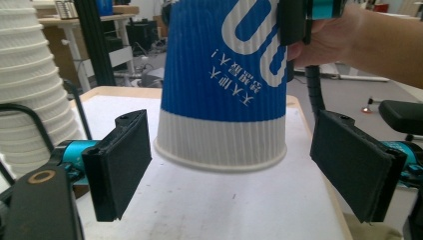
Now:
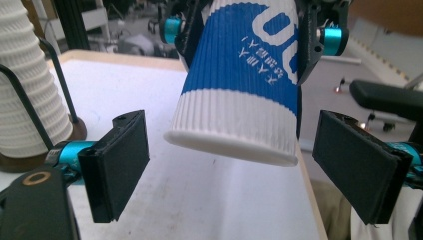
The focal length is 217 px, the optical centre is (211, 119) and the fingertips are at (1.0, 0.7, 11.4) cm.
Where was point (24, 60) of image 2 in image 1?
[48, 101]
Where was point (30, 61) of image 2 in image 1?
[53, 101]
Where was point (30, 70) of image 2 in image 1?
[52, 110]
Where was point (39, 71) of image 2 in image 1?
[61, 110]
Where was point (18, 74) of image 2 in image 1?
[41, 114]
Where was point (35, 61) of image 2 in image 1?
[58, 101]
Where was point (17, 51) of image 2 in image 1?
[41, 93]
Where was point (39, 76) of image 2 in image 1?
[61, 114]
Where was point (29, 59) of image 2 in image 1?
[52, 100]
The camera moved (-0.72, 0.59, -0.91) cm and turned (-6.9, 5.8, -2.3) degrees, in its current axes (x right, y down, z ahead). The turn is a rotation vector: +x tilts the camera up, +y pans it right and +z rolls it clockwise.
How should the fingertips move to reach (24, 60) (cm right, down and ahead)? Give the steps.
Same point in image 1: (48, 101)
Lens distortion: small
With the camera's turn undone = (48, 101) rotated by (6.9, -5.8, 2.3) degrees = (8, 64)
Shift in x = 8 - 24 = -16 px
Pixels from centre = 8 - 211 = -203 px
Depth = (focal length × move right - pixels from centre × move ahead) / shift = (217 × (-0.72) - (-203) × (-0.91)) / (-16) = (-156.24 - 184.73) / (-16) = -340.97 / (-16) = 21.3 cm
Right of the camera ≈ -18.6 cm
Down from the camera ≈ -5.9 cm
Offset = (right, down, depth) - fingertips = (-18.6, -5.9, 21.3) - (1.0, 0.7, 11.4) = (-19.6, -6.6, 9.9) cm
Would closing now pinch that exact spot? no
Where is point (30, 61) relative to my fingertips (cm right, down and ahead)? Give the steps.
Same point in image 1: (53, 101)
Lens distortion: small
With the camera's turn undone = (53, 101) rotated by (6.9, -5.8, 2.3) degrees = (14, 64)
Shift in x = 14 - 30 = -16 px
Pixels from centre = 14 - 211 = -197 px
Depth = (focal length × move right - pixels from centre × move ahead) / shift = (217 × (-0.72) - (-197) × (-0.91)) / (-16) = (-156.24 - 179.27) / (-16) = -335.51 / (-16) = 21.0 cm
Right of the camera ≈ -17.7 cm
Down from the camera ≈ -5.7 cm
Offset = (right, down, depth) - fingertips = (-17.7, -5.7, 21.0) - (1.0, 0.7, 11.4) = (-18.7, -6.4, 9.6) cm
Would closing now pinch that exact spot? no
